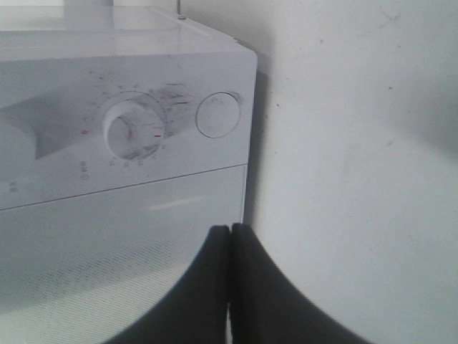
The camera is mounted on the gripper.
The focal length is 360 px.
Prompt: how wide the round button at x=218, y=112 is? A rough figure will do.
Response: Something like 0.03 meters.

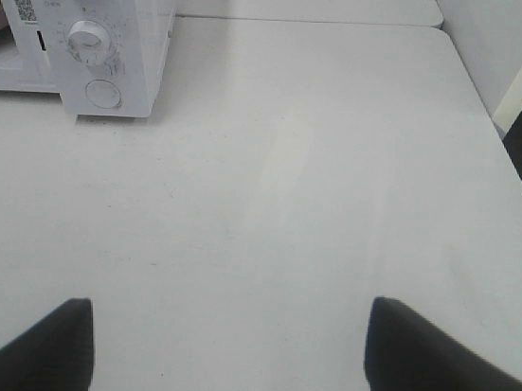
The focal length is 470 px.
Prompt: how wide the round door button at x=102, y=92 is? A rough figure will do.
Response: Something like 0.03 meters.

